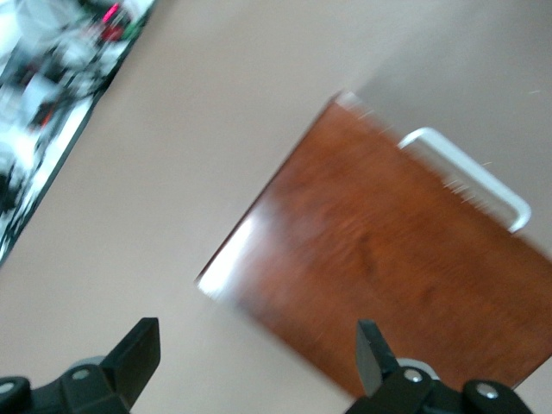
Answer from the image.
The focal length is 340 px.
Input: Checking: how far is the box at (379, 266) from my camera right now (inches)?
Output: 14.0 in.
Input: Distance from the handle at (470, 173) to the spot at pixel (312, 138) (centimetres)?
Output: 18.8 cm.
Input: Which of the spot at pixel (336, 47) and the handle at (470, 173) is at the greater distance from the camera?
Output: The spot at pixel (336, 47).
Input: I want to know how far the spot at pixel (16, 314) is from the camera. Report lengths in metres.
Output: 0.702 m.
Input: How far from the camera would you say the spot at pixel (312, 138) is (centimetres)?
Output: 34.4 cm.
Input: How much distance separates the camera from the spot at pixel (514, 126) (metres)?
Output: 0.508 m.
